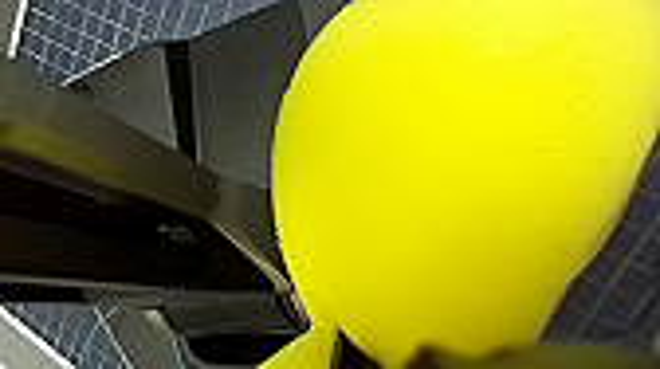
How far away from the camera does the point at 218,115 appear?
0.47 m

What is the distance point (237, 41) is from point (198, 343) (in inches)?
15.70

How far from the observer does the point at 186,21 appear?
764 mm

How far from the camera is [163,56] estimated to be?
1.490ft

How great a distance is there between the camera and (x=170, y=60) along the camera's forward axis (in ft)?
1.51

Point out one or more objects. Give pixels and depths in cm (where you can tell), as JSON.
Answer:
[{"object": "blue tiled floor", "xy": [96, 25], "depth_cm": 83.9}, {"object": "sponge", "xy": [461, 178]}]

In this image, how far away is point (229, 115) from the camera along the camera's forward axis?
0.46 m

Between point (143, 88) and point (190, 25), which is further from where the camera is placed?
point (190, 25)

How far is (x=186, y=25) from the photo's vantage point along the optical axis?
766 mm

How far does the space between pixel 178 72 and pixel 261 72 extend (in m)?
0.12

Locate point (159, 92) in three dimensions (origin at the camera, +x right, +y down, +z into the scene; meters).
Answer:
(-0.214, -0.126, 0.453)

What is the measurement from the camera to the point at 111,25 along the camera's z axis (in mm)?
825

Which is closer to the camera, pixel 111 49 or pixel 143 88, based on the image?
pixel 143 88

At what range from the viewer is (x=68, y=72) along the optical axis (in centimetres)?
87.7

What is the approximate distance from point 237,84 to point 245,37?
70mm

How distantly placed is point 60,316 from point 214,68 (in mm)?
805

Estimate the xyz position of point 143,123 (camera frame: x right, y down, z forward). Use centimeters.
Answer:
(-23.8, -8.6, 46.0)
